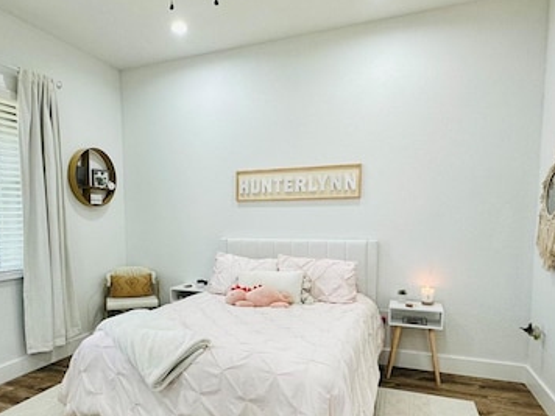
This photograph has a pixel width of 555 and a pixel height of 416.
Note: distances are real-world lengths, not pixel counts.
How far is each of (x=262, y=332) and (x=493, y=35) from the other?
3.07 m

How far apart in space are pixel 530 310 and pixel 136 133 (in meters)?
4.24

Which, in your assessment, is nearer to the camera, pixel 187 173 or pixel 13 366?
pixel 13 366

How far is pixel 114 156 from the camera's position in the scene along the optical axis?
4.52 meters

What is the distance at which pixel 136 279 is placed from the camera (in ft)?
13.7

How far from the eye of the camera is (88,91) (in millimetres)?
4192

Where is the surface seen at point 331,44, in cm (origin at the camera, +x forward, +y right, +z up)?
(403, 45, 148)

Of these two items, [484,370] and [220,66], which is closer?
[484,370]

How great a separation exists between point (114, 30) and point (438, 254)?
141 inches

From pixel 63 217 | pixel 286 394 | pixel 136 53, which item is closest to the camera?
pixel 286 394

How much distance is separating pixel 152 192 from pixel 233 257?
138cm

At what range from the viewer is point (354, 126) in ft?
13.0

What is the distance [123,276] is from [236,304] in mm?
1627

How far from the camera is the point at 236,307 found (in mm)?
3138

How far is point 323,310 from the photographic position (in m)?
3.06

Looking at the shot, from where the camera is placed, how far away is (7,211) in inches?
129

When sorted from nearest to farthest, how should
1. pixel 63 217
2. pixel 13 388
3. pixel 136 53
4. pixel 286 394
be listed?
1. pixel 286 394
2. pixel 13 388
3. pixel 63 217
4. pixel 136 53

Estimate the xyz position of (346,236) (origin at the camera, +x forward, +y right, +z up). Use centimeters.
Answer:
(392, 62, -29)

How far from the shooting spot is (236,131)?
169 inches

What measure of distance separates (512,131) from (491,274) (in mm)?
1183

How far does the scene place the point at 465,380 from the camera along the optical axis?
3.52 m

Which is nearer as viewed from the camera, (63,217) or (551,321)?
(551,321)

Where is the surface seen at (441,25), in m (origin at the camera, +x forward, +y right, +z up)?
(3.79, 1.33, 1.49)
